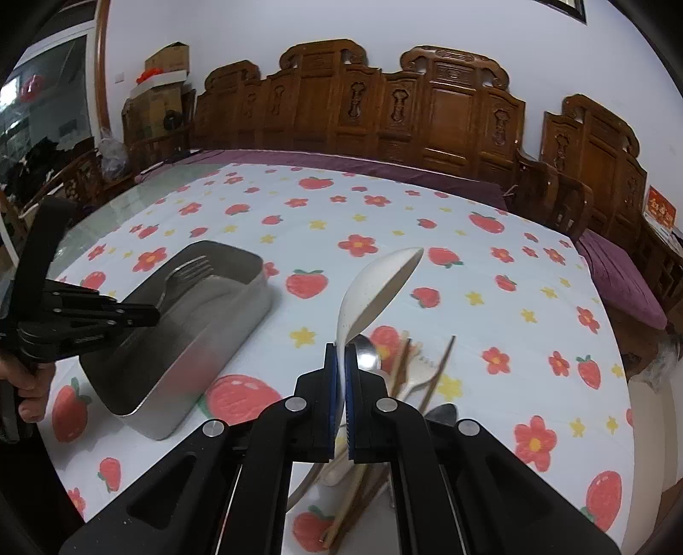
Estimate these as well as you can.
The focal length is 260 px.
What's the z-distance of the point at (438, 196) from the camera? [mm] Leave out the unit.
543
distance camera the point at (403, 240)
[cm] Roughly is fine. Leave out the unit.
40
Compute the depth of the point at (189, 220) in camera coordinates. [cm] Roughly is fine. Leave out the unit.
45
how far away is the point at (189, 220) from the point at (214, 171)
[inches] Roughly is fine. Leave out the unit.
14
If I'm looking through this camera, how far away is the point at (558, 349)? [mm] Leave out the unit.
235
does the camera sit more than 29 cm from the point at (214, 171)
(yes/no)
yes
